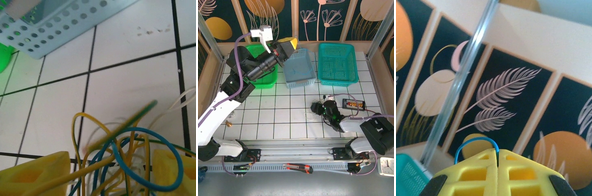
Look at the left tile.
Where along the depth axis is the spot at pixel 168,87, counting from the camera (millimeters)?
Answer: ~131mm
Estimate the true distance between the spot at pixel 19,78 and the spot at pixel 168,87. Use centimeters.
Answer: ~25.9cm
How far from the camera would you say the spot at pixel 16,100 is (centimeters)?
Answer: ~26.9cm
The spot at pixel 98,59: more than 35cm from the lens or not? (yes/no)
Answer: no
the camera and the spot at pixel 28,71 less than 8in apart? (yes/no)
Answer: no
